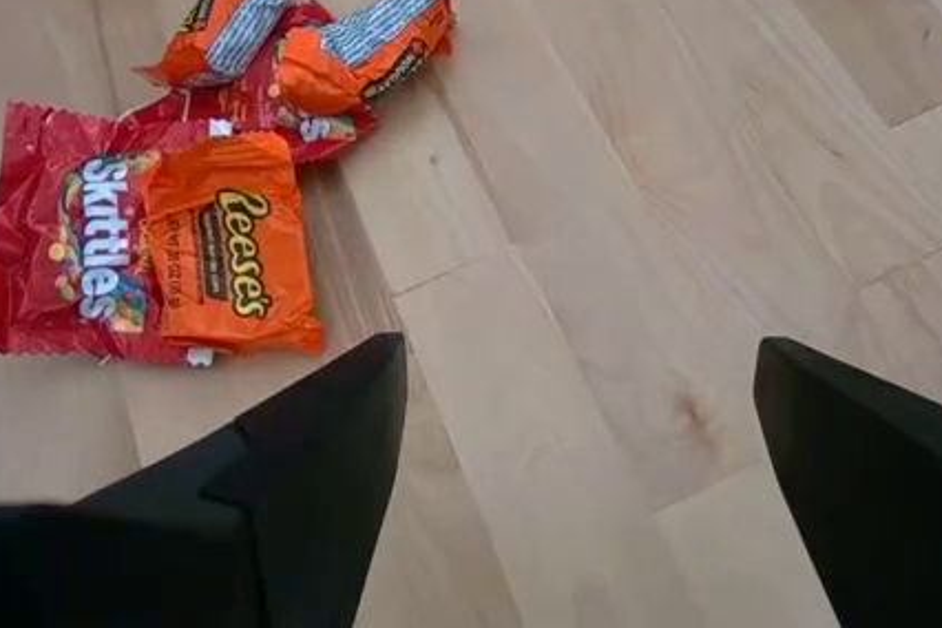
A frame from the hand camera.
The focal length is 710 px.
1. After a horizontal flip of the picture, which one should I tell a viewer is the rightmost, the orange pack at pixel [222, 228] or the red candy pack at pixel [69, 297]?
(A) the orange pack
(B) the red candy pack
B
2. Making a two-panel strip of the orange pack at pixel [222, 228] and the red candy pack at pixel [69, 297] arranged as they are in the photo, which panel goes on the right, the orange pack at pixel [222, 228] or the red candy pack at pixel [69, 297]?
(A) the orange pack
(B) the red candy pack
A
